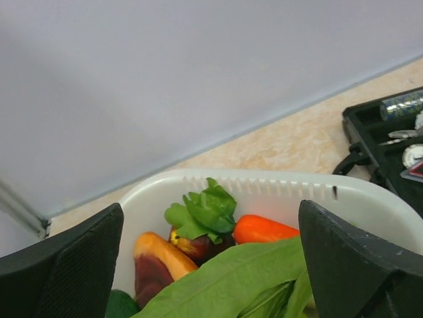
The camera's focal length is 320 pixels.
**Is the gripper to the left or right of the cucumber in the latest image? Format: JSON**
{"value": "right"}

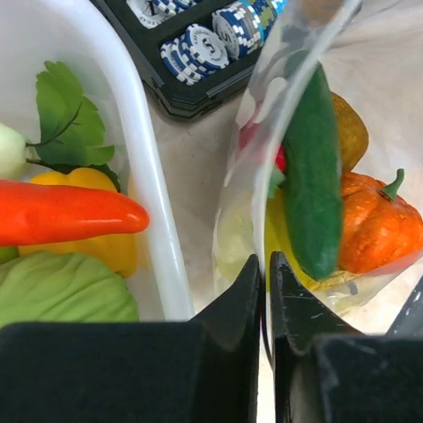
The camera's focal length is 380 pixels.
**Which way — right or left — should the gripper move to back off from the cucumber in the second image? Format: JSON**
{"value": "left"}

